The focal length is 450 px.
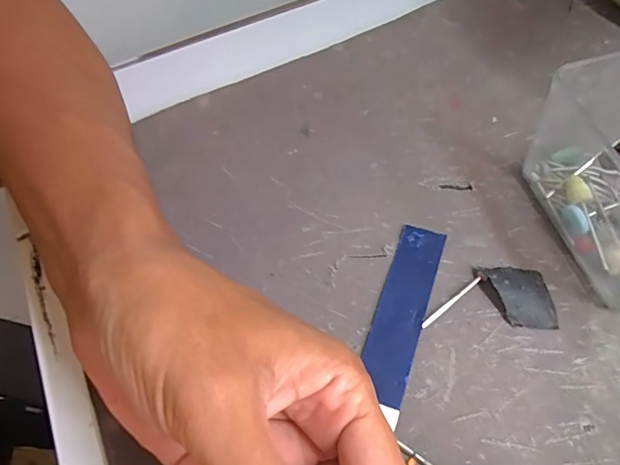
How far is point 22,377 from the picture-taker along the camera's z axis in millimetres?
392

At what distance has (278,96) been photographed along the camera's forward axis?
0.27m

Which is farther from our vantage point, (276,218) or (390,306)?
(276,218)

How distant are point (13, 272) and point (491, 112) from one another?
0.65 metres

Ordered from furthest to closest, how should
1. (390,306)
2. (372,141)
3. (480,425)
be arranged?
(372,141) > (390,306) > (480,425)

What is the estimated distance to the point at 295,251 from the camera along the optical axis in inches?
8.63

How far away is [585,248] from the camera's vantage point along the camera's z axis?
205 mm

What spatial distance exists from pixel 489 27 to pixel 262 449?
286 mm

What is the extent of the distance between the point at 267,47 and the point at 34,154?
0.661 ft

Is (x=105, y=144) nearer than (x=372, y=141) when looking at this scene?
Yes

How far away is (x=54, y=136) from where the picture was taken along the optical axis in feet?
0.60

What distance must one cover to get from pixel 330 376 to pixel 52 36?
0.21 m

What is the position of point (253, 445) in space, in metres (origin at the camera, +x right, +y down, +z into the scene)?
(-0.014, 0.052, 0.110)

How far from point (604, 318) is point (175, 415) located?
0.598 ft

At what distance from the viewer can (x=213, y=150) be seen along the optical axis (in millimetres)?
251

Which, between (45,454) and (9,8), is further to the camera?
(45,454)

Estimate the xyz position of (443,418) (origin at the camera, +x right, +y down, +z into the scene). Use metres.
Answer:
(0.053, 0.074, 0.180)

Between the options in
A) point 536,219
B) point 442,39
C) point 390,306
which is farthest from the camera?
point 442,39

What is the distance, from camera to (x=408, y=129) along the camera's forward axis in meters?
0.25

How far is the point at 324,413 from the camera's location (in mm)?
143

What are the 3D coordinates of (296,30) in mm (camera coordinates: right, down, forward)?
(-9, -147, 328)

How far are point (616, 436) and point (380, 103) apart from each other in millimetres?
194

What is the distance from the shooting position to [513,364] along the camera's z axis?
0.19 metres
